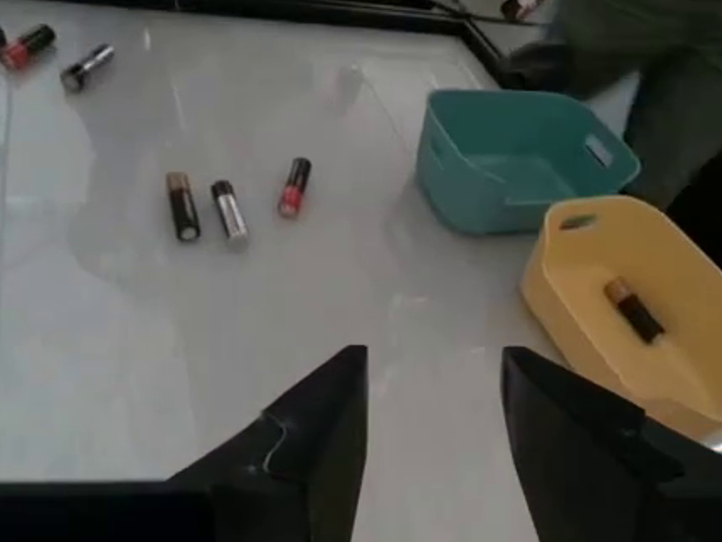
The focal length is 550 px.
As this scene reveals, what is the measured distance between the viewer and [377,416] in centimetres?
27.6

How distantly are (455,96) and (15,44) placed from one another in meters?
0.317

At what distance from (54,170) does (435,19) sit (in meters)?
0.435

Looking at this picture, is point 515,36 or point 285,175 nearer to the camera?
point 285,175

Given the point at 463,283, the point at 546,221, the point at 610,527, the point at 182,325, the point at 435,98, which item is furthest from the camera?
the point at 435,98

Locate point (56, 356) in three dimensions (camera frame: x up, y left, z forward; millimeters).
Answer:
(-40, 143, 260)

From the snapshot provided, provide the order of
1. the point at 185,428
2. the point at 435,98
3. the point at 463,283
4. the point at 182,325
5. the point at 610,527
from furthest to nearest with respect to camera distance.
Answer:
the point at 435,98
the point at 463,283
the point at 182,325
the point at 185,428
the point at 610,527

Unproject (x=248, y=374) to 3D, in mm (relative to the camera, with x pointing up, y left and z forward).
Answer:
(-52, 57, 276)

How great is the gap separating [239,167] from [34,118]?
0.137 meters

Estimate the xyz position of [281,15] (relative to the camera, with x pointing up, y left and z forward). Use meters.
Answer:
(0.252, 0.078, 0.543)

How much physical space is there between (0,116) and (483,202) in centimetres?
32.0

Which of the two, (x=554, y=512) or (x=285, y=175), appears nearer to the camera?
(x=554, y=512)

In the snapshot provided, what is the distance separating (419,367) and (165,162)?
21.6 centimetres

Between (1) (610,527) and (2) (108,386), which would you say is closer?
(1) (610,527)

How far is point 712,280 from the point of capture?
32.6cm

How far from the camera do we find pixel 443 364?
1.006ft

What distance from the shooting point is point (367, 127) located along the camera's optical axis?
17.75 inches

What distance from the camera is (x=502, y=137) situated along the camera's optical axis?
1.450 feet

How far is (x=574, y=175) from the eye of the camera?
1.466 ft

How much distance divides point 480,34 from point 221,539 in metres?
0.649

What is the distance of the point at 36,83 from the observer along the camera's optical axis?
39.2cm

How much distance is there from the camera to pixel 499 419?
11.40 inches

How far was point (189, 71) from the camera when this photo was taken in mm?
447
